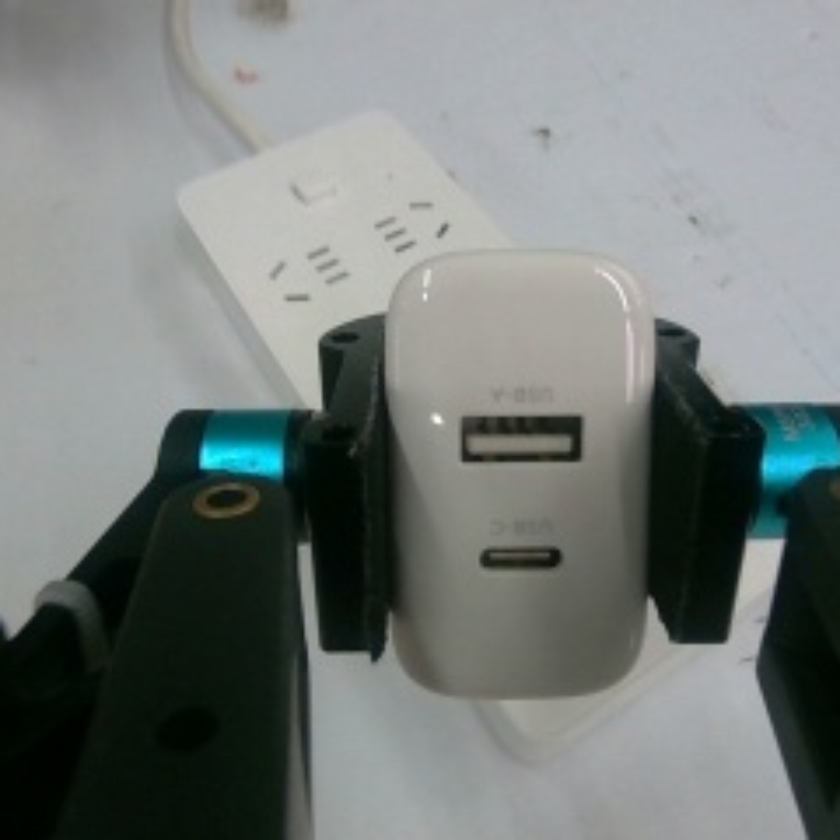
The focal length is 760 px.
Q: Checking: how far is the adapter at <519, 323> from my camera right now?
A: ~0.09 m
Q: Please work out how wide the adapter at <519, 323> is.
A: ~0.03 m
Q: How long is the adapter at <519, 323> please?
A: ~0.06 m
